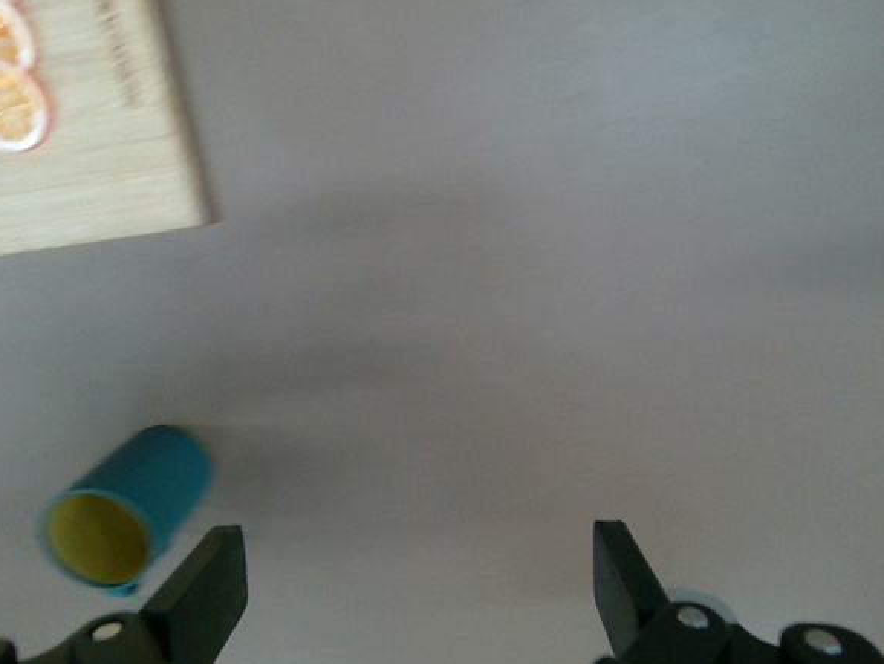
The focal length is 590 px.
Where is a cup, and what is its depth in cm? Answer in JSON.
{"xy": [107, 528], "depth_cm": 44.5}
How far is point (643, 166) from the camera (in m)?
0.405
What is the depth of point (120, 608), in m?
0.537
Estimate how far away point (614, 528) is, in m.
0.140
